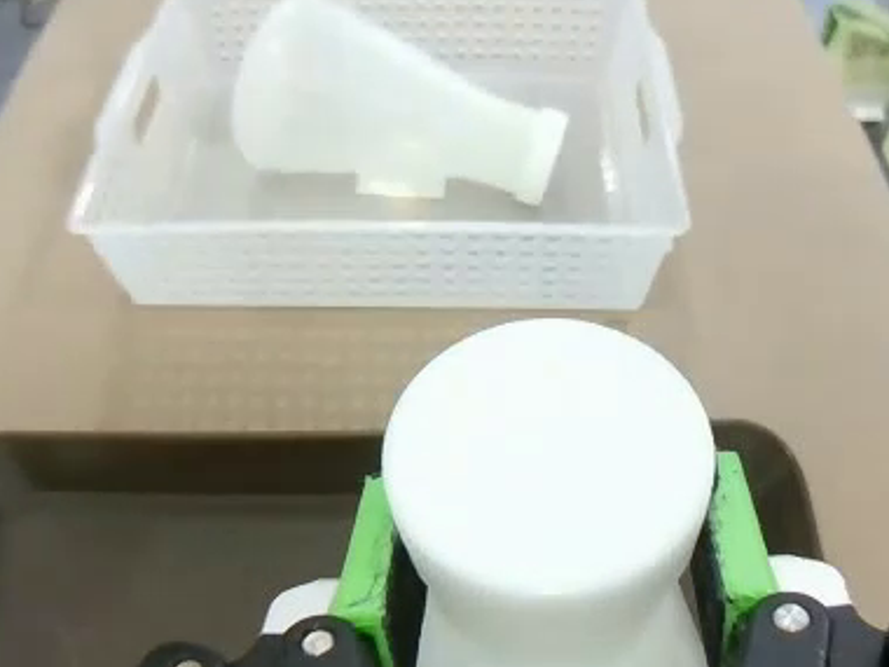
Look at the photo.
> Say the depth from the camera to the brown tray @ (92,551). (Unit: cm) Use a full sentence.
From where the picture was taken, the brown tray @ (92,551) is about 33.4 cm away.
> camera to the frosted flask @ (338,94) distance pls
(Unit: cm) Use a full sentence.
From where the picture was taken, the frosted flask @ (338,94) is about 40.9 cm away.
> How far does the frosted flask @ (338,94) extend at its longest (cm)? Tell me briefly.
The length of the frosted flask @ (338,94) is about 16.9 cm.
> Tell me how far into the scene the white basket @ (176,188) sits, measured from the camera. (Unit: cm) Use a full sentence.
Seen from the camera, the white basket @ (176,188) lies at a depth of 45.4 cm.
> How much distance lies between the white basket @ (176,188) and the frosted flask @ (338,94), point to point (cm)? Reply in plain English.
Straight-line distance, the white basket @ (176,188) to the frosted flask @ (338,94): 12.3 cm.
